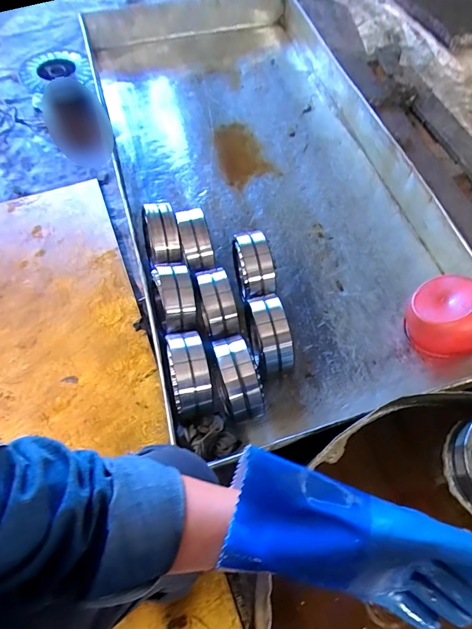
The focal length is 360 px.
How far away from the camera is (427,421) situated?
0.59 meters

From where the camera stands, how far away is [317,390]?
2.511 ft

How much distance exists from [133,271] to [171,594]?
946 millimetres

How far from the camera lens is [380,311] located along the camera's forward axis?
33.35 inches

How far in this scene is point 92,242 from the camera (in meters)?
1.26

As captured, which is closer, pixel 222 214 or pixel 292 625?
pixel 292 625

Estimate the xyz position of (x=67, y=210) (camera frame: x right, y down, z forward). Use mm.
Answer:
(-567, -344, 1311)

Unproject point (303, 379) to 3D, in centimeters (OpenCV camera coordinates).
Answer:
(15.0, 14.5, 78.4)

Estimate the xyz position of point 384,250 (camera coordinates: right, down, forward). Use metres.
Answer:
(0.384, -0.160, 0.940)

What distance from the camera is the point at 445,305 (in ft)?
2.32

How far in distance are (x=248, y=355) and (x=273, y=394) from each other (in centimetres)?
14.5

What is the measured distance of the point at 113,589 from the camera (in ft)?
0.89

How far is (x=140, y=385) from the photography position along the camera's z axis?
0.92 meters

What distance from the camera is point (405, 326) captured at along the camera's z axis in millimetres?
821

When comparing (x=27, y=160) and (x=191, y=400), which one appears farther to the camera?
(x=27, y=160)

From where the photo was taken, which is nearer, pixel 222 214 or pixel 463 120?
pixel 222 214

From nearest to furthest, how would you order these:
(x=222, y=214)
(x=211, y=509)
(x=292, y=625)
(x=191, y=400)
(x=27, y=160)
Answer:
(x=211, y=509) < (x=292, y=625) < (x=191, y=400) < (x=222, y=214) < (x=27, y=160)

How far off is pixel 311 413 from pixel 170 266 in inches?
16.67

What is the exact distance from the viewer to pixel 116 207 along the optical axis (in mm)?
1397

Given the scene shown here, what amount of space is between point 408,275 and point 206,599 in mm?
846

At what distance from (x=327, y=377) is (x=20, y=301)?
0.91m

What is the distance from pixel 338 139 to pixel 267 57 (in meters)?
0.40

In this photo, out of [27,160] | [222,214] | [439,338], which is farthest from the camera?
[27,160]
